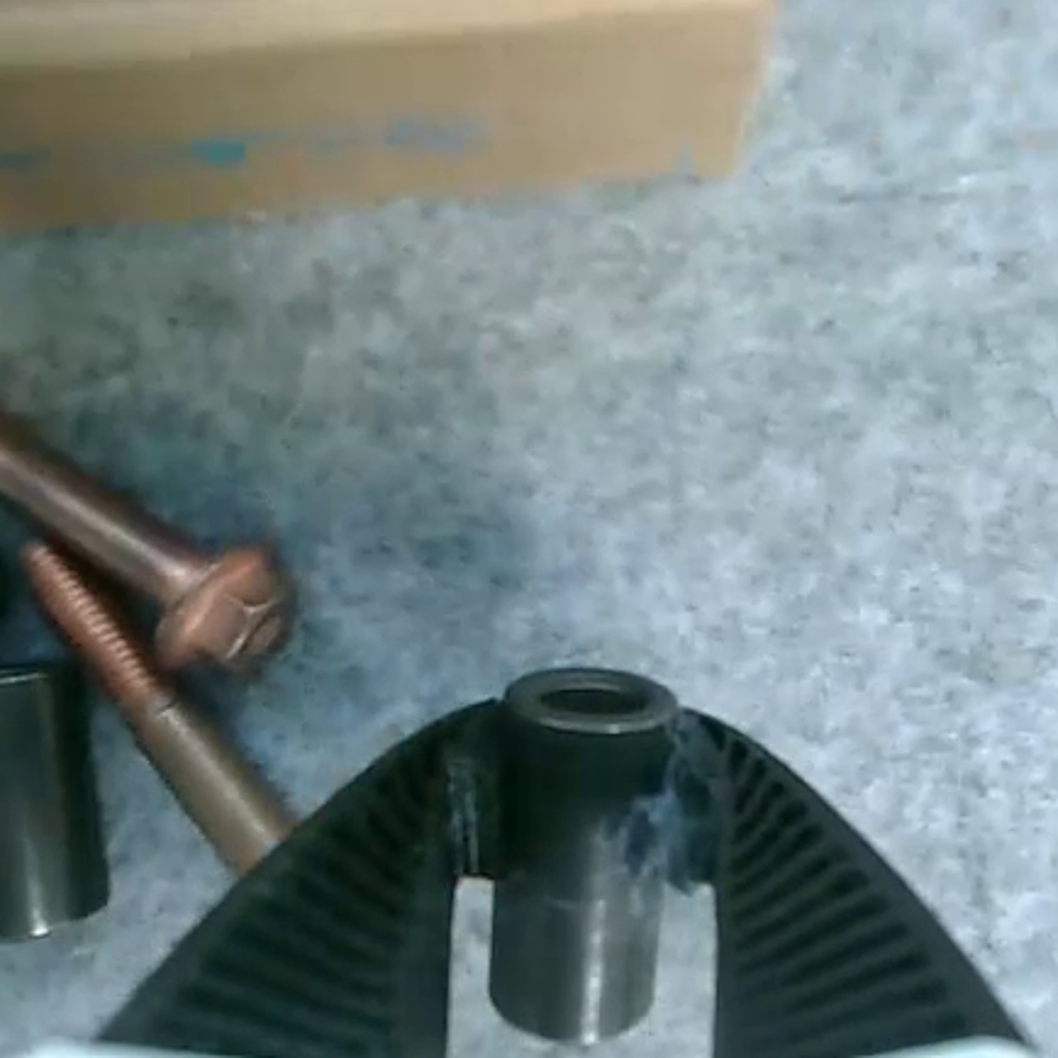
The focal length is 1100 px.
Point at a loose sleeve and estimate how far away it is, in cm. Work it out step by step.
Position in the image: (15, 798)
Edge pixels: (2, 665), (36, 934)
Size in the image = sqrt((36 - 2)**2 + (934 - 665)**2) = 271 px
Physical size ~ 3.4 cm
Distance from the camera = focal length * physical size / size in the image = 1100 * 3.4 / 271 = 13.8 cm
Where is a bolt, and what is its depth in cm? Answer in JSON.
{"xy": [86, 518], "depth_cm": 14.6}
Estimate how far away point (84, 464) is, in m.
0.153
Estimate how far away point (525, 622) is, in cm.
15.3
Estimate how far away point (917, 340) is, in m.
0.151
